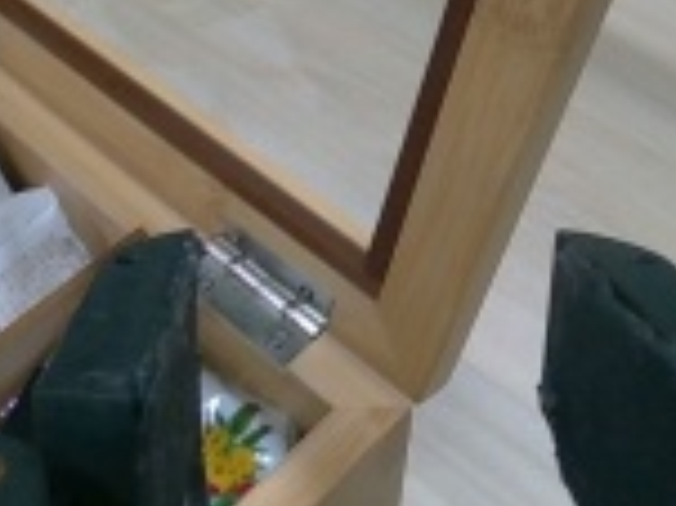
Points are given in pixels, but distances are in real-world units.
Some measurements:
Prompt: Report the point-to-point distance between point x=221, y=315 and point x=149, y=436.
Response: 159mm

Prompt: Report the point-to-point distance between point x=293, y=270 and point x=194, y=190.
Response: 34mm

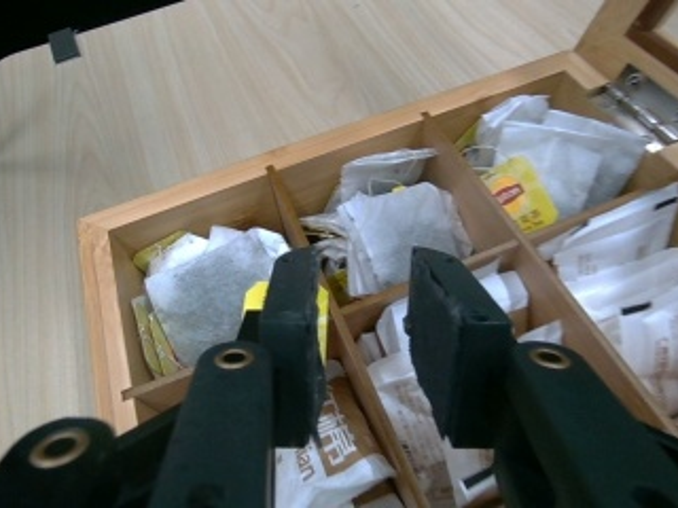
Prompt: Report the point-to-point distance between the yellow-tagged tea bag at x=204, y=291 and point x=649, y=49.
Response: 198mm

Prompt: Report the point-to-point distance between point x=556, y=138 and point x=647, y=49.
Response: 51mm

